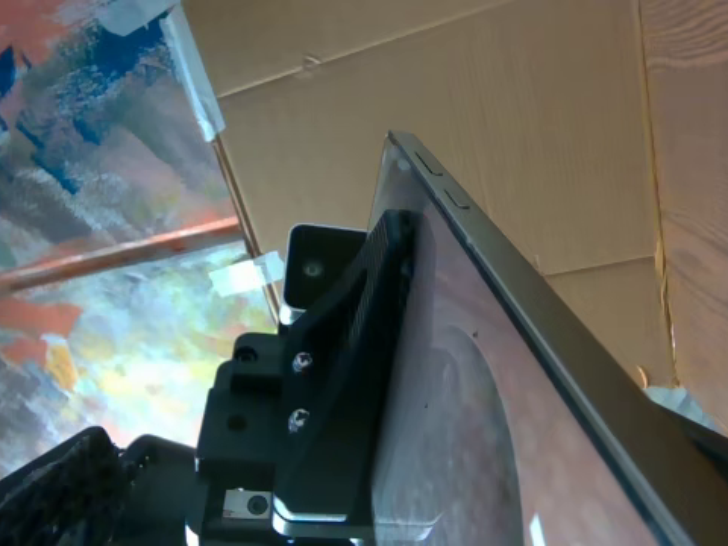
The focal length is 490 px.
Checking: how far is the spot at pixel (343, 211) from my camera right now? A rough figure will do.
From where the picture was taken, the spot at pixel (343, 211) is about 76 centimetres away.
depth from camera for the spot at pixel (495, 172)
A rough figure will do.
The spot at pixel (495, 172) sits 71 centimetres from the camera.
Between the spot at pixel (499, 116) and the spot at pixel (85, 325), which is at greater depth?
Of the two, the spot at pixel (499, 116) and the spot at pixel (85, 325), the farther is the spot at pixel (85, 325).
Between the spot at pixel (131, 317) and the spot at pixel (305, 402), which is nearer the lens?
Between the spot at pixel (131, 317) and the spot at pixel (305, 402), the nearer to the camera turns out to be the spot at pixel (305, 402).
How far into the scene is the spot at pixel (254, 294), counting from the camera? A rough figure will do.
Seen from the camera, the spot at pixel (254, 294) lies at a depth of 84 centimetres.
